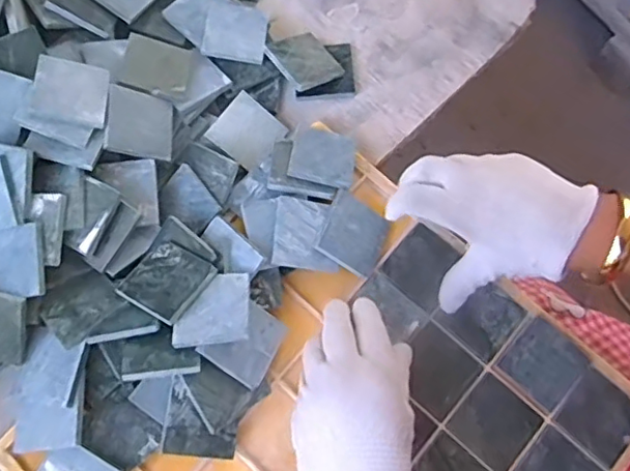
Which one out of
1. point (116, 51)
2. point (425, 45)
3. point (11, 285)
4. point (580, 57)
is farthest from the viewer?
point (580, 57)

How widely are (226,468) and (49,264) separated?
0.18m

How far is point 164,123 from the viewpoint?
0.46 meters

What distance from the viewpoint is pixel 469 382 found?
435 millimetres

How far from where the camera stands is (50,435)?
0.41m

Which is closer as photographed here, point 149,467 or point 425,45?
point 149,467

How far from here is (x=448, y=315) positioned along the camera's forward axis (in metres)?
0.45

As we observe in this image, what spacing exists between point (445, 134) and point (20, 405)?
77.2 centimetres

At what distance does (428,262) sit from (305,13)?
0.24 m

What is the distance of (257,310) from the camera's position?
0.43m

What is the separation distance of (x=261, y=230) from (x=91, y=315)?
0.413 ft

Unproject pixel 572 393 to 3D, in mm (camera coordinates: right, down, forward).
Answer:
(178, 109, 437)

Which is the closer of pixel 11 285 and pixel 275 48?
pixel 11 285

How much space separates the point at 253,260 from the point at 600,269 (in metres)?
0.22

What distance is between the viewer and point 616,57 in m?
0.97

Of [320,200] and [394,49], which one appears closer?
[320,200]

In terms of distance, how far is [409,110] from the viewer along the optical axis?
48.9cm

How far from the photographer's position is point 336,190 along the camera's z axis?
444mm

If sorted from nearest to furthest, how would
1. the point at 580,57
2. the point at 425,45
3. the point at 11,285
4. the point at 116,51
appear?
the point at 11,285, the point at 116,51, the point at 425,45, the point at 580,57

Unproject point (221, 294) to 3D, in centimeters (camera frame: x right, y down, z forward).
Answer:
(-6.2, 3.9, 41.0)

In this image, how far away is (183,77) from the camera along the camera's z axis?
47.1 cm

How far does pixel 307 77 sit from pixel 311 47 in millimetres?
30

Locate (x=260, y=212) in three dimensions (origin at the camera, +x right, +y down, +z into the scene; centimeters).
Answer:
(-3.8, -1.6, 43.6)
